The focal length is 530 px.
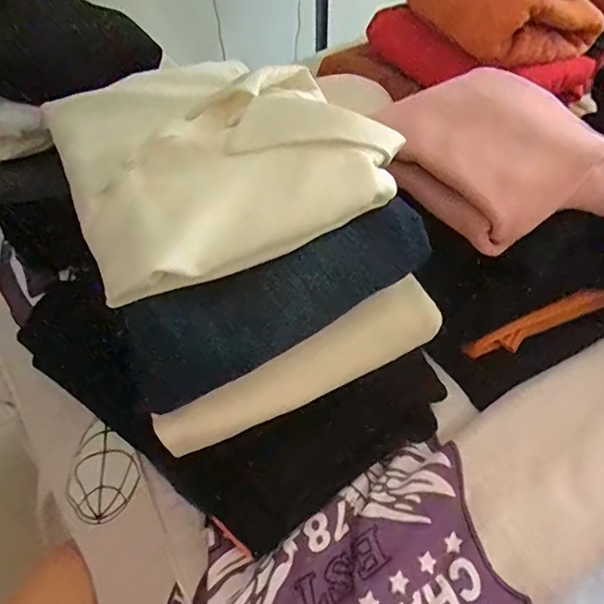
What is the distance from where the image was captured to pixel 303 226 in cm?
35.9

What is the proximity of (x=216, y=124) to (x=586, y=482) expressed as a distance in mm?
437

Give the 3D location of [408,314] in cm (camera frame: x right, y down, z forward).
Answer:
(8.4, 1.0, 41.6)

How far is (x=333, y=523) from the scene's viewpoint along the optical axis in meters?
0.425

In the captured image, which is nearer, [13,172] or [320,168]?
[320,168]

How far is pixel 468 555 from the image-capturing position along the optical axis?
0.422 metres

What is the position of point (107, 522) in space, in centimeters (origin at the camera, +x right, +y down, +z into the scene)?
(-17.7, 20.2, 48.2)

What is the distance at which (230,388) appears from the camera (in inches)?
14.44

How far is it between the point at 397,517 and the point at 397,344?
5.66 inches

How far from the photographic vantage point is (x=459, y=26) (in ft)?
2.203

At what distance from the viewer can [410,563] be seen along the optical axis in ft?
1.364

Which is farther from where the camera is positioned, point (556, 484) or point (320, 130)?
point (556, 484)

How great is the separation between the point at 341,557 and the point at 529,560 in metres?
0.152

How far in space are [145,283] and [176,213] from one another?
0.060 metres

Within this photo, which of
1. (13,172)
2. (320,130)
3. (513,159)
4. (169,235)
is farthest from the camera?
(13,172)

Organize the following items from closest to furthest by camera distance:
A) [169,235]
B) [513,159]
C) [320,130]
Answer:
[169,235] < [320,130] < [513,159]

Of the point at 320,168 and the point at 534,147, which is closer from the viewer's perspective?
the point at 320,168

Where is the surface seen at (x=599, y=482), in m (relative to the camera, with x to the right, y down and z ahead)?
(0.263, 0.159, 0.466)

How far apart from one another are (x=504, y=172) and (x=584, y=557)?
318 mm

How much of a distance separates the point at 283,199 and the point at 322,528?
0.260 meters

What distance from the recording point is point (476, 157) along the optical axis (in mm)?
442

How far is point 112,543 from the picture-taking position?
18.93 inches

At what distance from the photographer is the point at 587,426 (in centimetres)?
49.3
